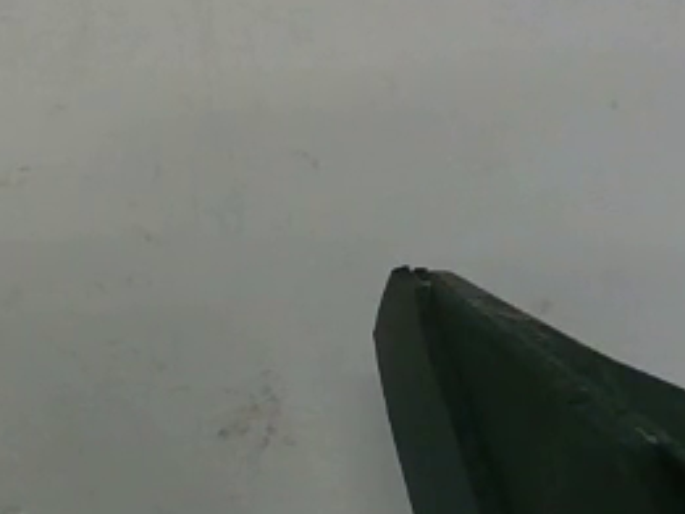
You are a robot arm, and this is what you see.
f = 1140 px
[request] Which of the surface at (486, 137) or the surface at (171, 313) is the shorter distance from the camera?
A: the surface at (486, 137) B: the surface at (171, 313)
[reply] B: the surface at (171, 313)
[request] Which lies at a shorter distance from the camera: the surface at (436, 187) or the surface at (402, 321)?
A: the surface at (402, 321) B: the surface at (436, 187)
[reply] A: the surface at (402, 321)
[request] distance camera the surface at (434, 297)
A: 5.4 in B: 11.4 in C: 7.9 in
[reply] A: 5.4 in
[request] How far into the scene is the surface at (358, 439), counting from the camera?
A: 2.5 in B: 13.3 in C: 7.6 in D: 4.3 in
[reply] C: 7.6 in
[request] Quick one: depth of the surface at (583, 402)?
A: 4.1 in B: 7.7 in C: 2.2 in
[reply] A: 4.1 in
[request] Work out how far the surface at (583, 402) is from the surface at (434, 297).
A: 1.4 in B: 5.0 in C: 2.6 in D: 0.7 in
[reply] A: 1.4 in
